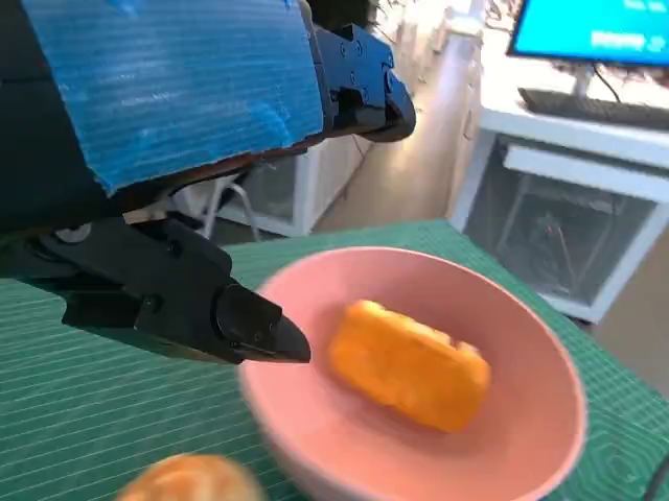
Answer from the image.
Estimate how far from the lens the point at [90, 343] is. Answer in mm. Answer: Around 328 mm.
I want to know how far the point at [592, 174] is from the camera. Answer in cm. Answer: About 96.6 cm.
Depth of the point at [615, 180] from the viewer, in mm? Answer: Roughly 955 mm from the viewpoint.
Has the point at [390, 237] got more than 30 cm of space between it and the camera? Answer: Yep
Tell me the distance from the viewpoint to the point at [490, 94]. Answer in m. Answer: Its depth is about 1.061 m.
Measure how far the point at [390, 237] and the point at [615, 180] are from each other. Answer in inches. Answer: Just about 29.2 in.
